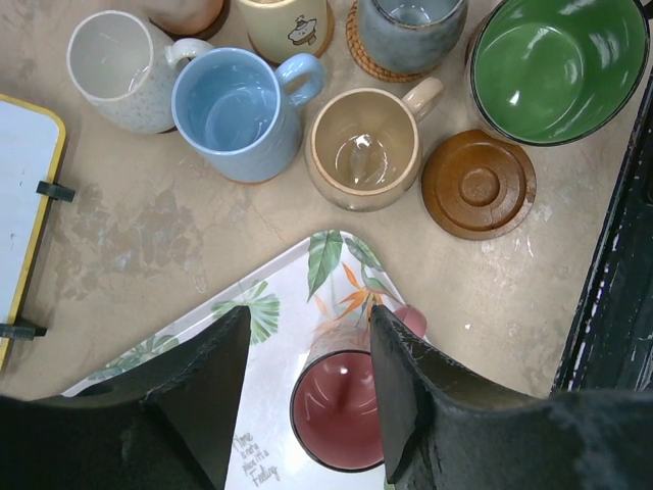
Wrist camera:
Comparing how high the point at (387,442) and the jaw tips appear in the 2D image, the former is lower.
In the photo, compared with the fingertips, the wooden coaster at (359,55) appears higher.
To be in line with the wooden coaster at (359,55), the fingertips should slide 3.9 cm to the right.
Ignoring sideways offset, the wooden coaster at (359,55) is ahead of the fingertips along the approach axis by 33.5 cm.
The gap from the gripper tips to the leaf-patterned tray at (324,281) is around 25.4 cm.
